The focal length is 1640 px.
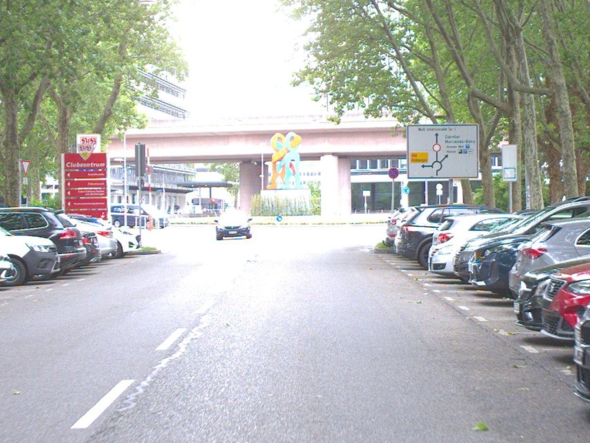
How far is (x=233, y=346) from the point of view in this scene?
18.0 metres

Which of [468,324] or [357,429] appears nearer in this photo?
[357,429]

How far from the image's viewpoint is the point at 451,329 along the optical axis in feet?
68.0

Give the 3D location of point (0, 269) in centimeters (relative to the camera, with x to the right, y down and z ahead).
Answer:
(-511, 83, 2862)

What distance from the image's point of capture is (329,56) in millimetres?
67091

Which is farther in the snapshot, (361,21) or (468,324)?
(361,21)

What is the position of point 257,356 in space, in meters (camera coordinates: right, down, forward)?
(-0.38, 1.36, 16.66)

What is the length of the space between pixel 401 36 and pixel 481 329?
47.1 meters

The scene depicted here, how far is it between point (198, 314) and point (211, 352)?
603 cm

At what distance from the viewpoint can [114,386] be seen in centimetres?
1406

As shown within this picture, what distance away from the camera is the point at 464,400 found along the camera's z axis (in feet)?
42.8

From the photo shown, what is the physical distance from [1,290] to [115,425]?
17332mm

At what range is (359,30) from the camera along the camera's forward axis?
65162mm

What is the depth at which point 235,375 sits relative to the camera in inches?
585

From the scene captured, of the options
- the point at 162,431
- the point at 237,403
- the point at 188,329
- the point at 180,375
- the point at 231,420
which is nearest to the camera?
the point at 162,431

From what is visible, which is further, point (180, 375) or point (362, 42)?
point (362, 42)

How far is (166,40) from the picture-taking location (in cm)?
7402

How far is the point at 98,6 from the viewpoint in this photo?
59302 mm

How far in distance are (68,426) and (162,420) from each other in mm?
720

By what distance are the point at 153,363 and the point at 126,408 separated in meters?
3.68

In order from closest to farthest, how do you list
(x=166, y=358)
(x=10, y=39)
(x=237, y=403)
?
(x=237, y=403), (x=166, y=358), (x=10, y=39)

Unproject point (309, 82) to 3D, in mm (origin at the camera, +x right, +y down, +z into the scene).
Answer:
(573, -5554, 66393)

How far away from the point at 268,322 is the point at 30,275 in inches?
587
